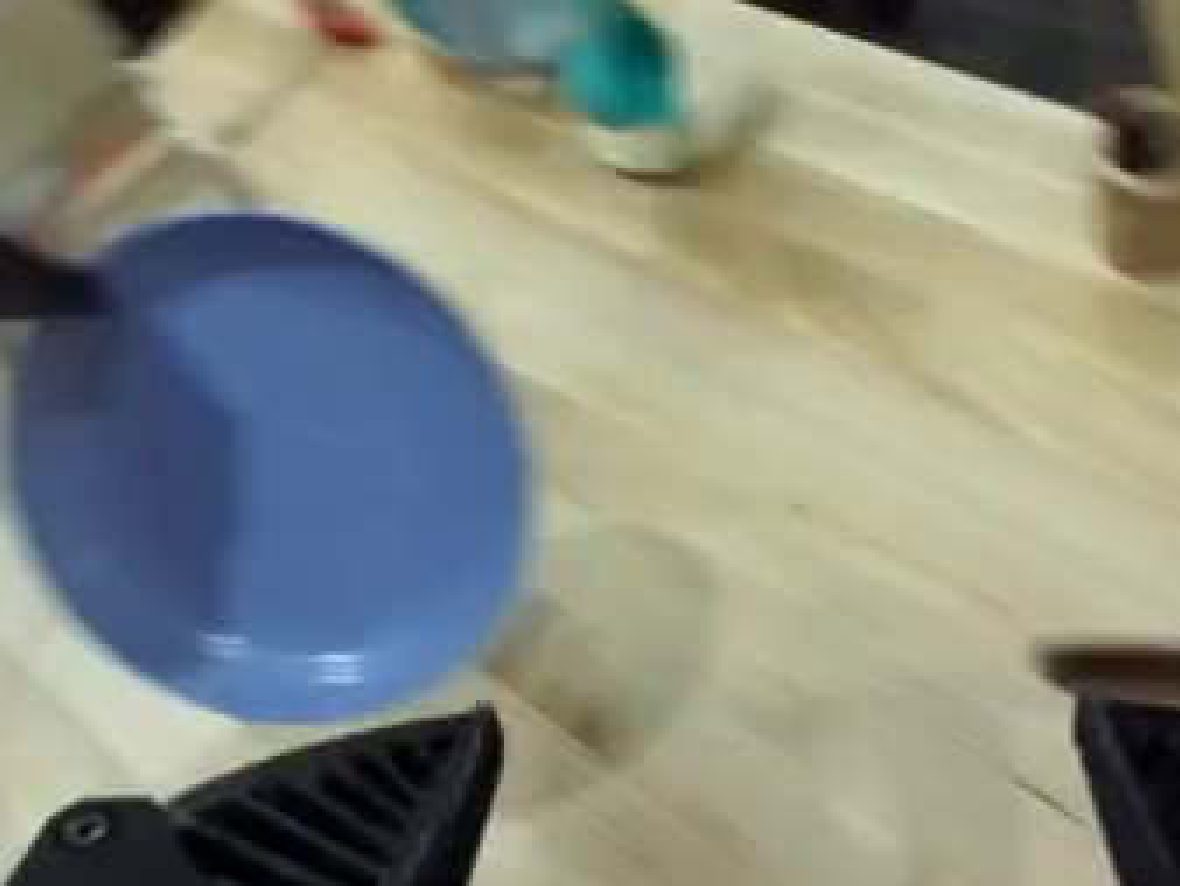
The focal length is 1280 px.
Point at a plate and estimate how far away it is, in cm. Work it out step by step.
Position in the image: (267, 457)
Opposite edges: (108, 651), (433, 293)
Apparent size = sqrt((433 - 108)^2 + (651 - 293)^2) = 484 px
Physical size ≈ 16.8 cm
Depth = focal length * physical size / apparent size = 1280 * 16.8 / 484 = 44.4 cm
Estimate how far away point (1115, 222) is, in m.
0.585
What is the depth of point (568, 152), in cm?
75.0
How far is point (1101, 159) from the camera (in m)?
0.567
